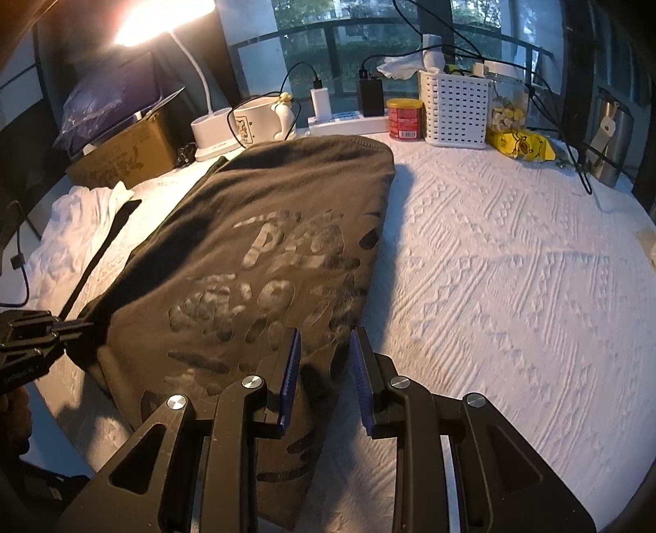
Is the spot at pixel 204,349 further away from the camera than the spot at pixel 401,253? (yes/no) No.
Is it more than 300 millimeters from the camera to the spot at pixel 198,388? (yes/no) No.
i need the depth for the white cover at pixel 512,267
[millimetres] 161
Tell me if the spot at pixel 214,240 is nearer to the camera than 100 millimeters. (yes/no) No.
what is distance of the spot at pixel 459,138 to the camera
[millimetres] 296
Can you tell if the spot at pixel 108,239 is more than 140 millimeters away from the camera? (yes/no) Yes.
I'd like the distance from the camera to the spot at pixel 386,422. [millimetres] 65
